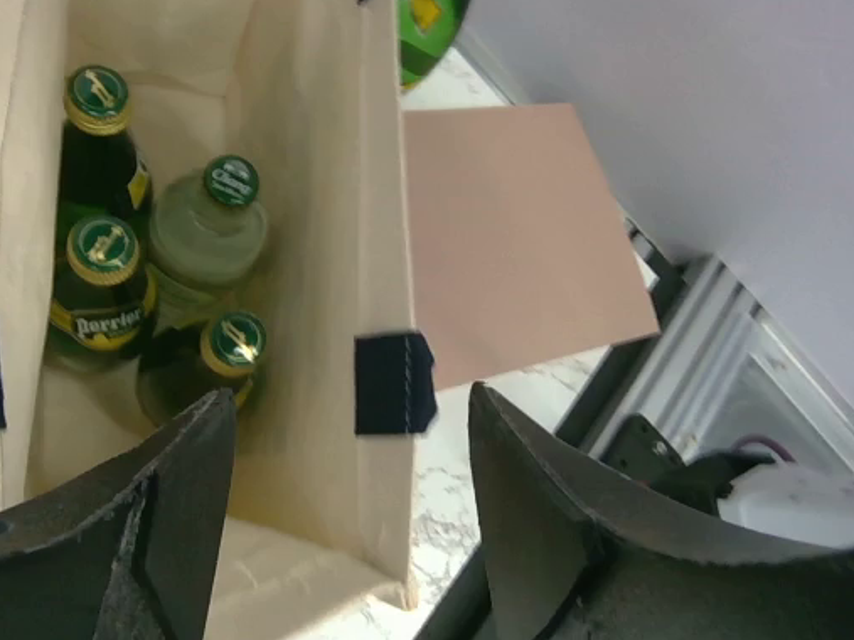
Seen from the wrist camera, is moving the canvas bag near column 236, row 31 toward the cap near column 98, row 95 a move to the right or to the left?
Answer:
Left.
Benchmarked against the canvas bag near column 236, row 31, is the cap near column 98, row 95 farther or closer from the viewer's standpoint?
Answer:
Closer.
